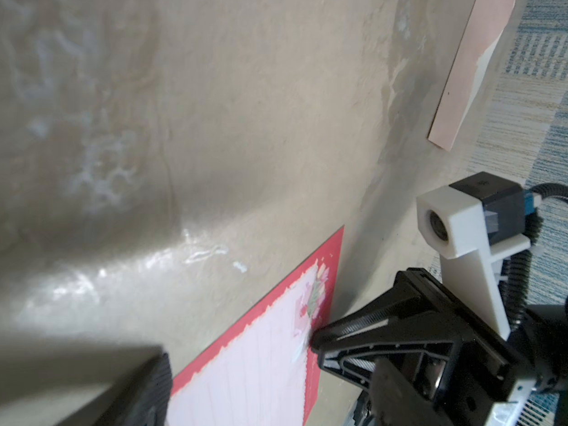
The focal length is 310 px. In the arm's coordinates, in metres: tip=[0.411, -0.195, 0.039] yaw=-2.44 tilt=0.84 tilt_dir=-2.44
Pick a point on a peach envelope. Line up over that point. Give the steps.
Peach envelope: at (472, 56)
Where the gripper would land: (208, 328)
Gap right in the image ≈ 0.325 m
Gap up in the image ≈ 0.073 m
Image right, in the arm's axes = (cos(yaw), sin(yaw)) = (cos(-2.44), sin(-2.44)) = (-0.764, -0.645)
Image up, in the arm's axes = (-sin(yaw), cos(yaw)) = (0.645, -0.764)
Move = gap right × image right + gap up × image up = 0.325 × (-0.764, -0.645) + 0.073 × (0.645, -0.764) = (-0.201, -0.265) m
Goal = tip + move = (0.411, -0.195) + (-0.201, -0.265) = (0.210, -0.460) m
Length of the move = √((-0.201)² + (-0.265)²) = 0.333 m
Lined up before the move (within 0.02 m)? 0.333 ≥ 0.02, so no
